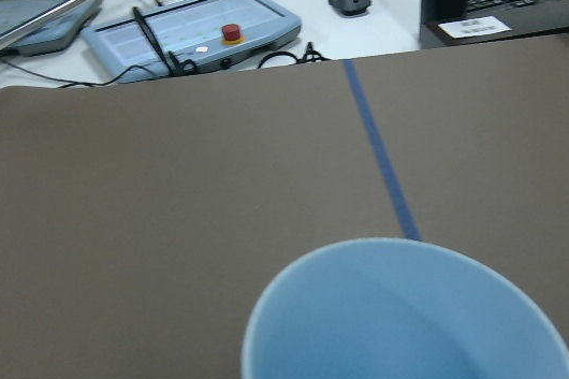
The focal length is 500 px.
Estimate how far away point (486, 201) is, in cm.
34.9
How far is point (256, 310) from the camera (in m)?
0.143
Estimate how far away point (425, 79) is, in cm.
48.4
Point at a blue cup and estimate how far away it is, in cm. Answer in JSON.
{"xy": [385, 341], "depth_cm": 17.9}
